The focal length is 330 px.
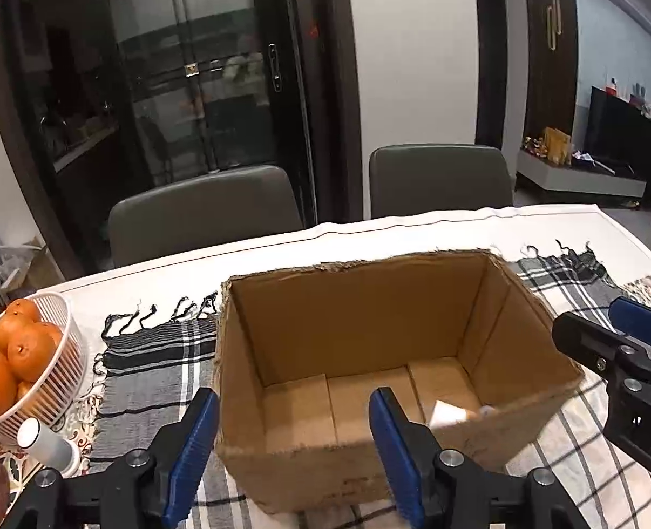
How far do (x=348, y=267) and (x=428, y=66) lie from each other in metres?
1.368

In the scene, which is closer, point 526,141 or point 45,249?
point 45,249

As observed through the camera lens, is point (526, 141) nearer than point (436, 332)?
No

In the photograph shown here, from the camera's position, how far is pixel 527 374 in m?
0.226

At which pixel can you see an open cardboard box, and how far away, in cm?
(351, 322), 29.5 cm

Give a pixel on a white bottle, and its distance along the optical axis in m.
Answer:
(46, 443), 0.214 m

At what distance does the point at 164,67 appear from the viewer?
3.569 feet

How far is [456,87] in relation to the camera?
4.229ft

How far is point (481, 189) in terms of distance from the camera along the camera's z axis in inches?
27.73

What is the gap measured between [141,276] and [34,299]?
0.677 feet

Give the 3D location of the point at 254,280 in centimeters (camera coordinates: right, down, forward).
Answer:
(-5.5, 1.2, 25.6)

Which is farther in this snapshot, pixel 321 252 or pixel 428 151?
pixel 428 151

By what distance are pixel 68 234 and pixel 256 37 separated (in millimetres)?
1329

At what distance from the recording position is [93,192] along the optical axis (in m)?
1.648

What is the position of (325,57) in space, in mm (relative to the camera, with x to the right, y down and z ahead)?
(21, -925, 1271)

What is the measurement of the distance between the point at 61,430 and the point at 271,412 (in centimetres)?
28.6

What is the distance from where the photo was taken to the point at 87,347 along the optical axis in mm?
392

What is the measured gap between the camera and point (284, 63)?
1209 millimetres

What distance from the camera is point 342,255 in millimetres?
539
